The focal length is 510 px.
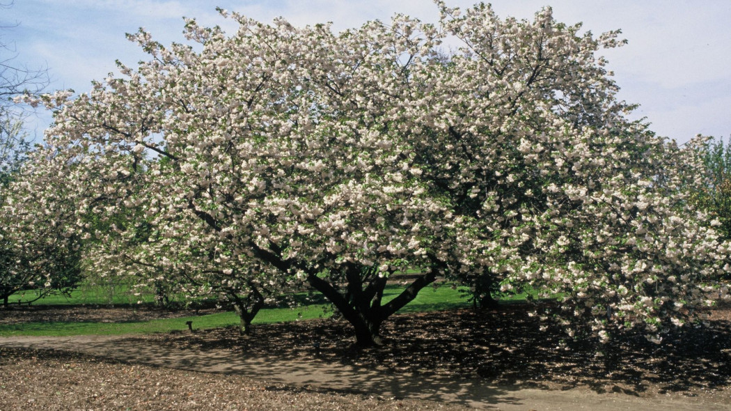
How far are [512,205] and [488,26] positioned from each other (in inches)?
217

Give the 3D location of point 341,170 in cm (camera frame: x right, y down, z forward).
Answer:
(-62, -91, 1311)

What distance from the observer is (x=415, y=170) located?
11812 millimetres

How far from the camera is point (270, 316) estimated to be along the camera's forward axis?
2980cm

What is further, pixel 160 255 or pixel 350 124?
pixel 160 255

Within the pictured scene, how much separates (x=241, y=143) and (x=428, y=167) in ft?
15.5

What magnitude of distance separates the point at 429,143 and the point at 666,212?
5832 mm

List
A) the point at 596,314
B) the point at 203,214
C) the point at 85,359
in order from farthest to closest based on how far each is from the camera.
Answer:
1. the point at 85,359
2. the point at 203,214
3. the point at 596,314

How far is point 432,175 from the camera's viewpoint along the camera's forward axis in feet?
45.4

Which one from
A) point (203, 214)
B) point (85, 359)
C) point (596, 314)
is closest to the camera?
point (596, 314)

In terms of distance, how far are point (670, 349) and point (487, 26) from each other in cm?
1173

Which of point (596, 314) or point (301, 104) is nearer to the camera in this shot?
point (596, 314)

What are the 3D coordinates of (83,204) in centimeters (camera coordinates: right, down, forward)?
(-742, -3, 1336)

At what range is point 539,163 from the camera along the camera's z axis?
12336mm

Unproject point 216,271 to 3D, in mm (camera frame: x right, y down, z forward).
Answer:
(-5011, 2218, 17125)

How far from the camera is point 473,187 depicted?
43.3 ft

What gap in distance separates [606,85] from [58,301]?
137 feet

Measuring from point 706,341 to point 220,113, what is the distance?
1735cm

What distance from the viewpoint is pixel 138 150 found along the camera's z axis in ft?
44.3

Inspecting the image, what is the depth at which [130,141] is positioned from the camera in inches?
553

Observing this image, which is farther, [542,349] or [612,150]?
[542,349]

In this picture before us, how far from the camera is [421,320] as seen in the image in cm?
2381

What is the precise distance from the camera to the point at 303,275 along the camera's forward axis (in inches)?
500
